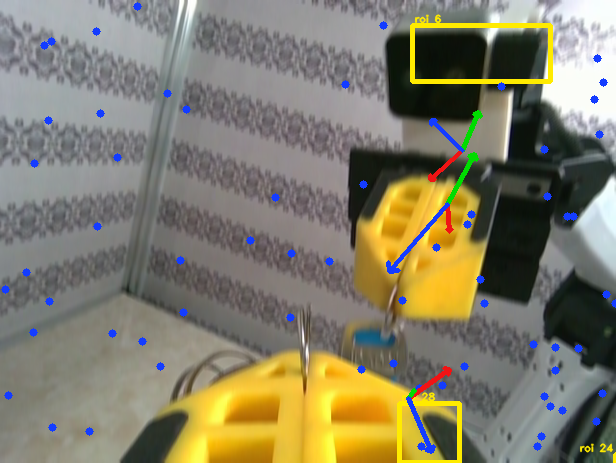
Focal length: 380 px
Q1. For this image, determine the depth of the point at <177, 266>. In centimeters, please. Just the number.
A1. 92.5

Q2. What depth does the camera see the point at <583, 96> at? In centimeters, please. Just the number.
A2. 63.3

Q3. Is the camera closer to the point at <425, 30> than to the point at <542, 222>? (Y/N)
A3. Y.

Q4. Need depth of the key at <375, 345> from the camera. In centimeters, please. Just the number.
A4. 14.7

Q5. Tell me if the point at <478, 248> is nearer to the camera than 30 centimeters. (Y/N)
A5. Y.

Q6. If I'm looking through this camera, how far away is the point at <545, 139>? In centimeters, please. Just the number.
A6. 25.8

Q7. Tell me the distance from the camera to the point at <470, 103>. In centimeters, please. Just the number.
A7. 16.6

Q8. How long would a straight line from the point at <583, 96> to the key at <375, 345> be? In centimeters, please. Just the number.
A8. 71.7

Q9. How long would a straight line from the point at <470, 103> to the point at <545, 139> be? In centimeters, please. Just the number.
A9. 13.0

